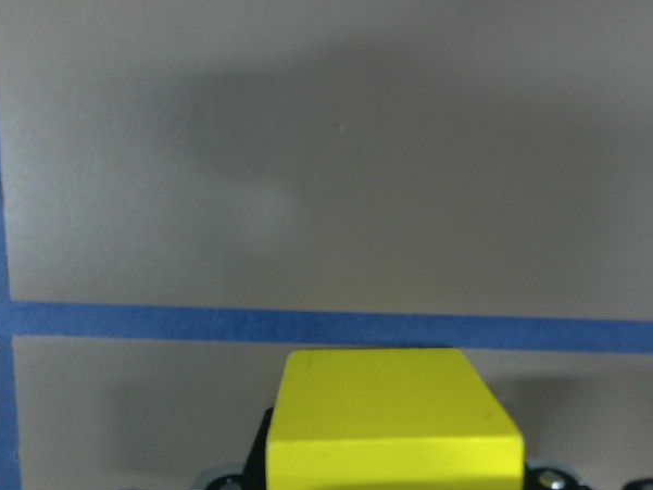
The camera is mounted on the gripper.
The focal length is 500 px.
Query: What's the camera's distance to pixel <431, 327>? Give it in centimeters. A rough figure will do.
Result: About 15 centimeters from the camera.
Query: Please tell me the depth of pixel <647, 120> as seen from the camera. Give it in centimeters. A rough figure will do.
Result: That's 14 centimeters.
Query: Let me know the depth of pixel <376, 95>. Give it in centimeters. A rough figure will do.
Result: It's 14 centimeters away.
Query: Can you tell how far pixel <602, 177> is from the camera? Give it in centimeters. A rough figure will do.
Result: It's roughly 14 centimeters from the lens.
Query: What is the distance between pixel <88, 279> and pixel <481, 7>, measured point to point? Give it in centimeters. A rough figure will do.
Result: Best guess: 13 centimeters.
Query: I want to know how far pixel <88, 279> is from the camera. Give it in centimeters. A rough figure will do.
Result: Estimated at 15 centimeters.
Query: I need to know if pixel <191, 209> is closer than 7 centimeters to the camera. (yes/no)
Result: No
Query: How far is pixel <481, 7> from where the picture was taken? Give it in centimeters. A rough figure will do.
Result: 13 centimeters, roughly.
